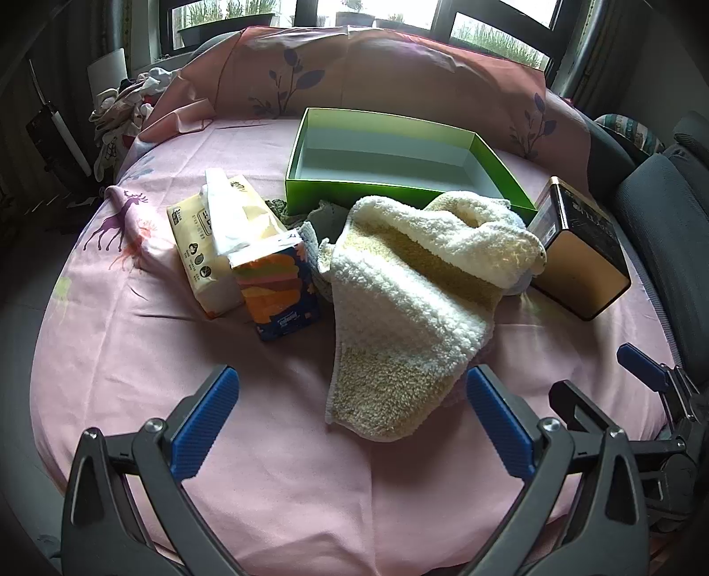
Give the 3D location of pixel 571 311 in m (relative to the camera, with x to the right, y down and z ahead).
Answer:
(0.272, 0.027, 0.263)

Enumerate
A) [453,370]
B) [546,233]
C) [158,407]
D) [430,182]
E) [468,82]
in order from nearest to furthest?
[453,370]
[158,407]
[546,233]
[430,182]
[468,82]

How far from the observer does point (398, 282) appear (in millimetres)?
153

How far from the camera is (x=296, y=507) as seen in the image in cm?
13.3

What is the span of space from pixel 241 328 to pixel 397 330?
0.423 feet

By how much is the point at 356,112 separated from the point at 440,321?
12.94 inches

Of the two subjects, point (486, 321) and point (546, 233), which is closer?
point (486, 321)

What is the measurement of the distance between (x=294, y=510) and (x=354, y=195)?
251 millimetres

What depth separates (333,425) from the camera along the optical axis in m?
0.17

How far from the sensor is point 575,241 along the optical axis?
207 mm

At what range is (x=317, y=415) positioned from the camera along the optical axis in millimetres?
174

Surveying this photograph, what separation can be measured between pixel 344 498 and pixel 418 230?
0.611ft

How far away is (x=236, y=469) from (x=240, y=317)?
122 millimetres

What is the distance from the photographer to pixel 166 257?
0.22 m

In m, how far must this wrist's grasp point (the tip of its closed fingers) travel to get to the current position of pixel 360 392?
0.04

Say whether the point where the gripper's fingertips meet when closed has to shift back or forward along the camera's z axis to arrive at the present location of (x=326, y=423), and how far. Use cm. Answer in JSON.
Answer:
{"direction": "forward", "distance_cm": 4.1}

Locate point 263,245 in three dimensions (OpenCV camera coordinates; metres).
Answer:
(-0.061, -0.030, 0.173)

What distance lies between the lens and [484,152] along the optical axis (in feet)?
1.10

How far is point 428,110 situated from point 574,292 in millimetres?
465

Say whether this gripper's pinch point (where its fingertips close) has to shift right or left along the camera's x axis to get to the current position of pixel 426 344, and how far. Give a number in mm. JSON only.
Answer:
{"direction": "right", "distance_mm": 39}

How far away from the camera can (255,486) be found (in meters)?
0.14

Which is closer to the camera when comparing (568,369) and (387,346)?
(387,346)

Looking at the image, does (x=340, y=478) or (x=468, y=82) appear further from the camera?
(x=468, y=82)

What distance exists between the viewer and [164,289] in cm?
21.3

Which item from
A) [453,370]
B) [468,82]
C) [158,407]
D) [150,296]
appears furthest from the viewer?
[468,82]

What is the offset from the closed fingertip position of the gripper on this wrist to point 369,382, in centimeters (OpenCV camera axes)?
(0.9, 2.0, 2.6)

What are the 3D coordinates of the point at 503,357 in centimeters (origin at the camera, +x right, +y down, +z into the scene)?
(13.5, 6.2, 21.7)
